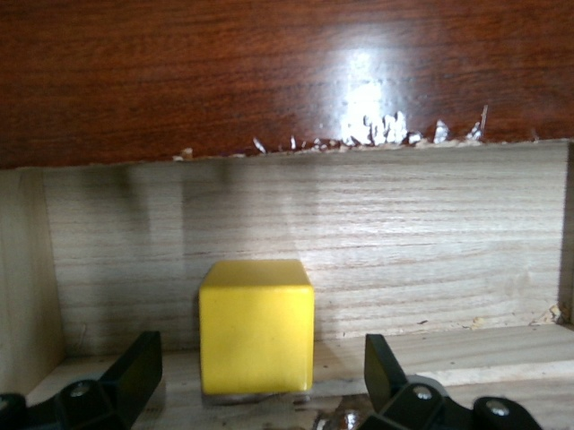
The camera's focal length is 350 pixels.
1. How far away from the viewer does the block at (x=257, y=327) sit?
about 6.0 inches
2. Figure out if the end effector must move up or down in its own image frame to point at the block at (x=257, y=327).
up
